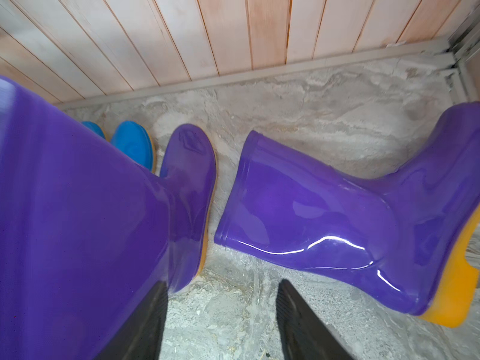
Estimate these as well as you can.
Question: What about the upright purple boot located at column 56, row 218, within 2 inches of the jaw tips?
Answer: No.

